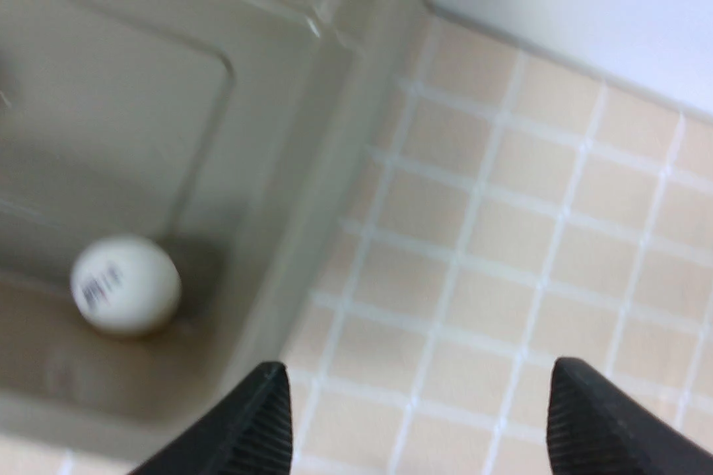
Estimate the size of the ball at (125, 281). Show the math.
Physical span ≈ 4.1 cm
Edge pixels: (125, 235), (125, 336)
Span in pixels = 336 − 235 = 101 px
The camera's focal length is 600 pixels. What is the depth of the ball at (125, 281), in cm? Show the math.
Depth = focal length × physical span / span in pixels = 600 × 4.1 / 101 = 24.4 cm
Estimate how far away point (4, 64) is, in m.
0.265
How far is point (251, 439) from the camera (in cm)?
9.1
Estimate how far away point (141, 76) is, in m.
0.276
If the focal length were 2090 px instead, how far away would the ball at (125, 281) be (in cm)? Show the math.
Depth = focal length × physical span / span in pixels = 2090 × 4.1 / 101 = 84.8 cm
